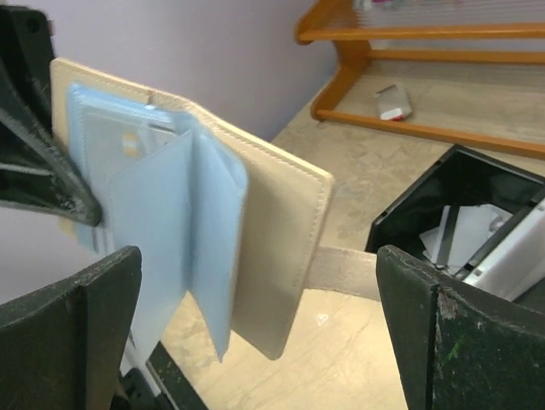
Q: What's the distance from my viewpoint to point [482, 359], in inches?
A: 3.1 inches
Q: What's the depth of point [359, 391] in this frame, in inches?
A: 16.9 inches
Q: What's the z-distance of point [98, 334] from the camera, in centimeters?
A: 10.8 centimeters
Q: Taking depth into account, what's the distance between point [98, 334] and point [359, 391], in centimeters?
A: 39.0 centimeters
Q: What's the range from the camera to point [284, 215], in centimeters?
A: 16.6 centimeters
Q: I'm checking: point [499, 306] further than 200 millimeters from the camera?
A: no
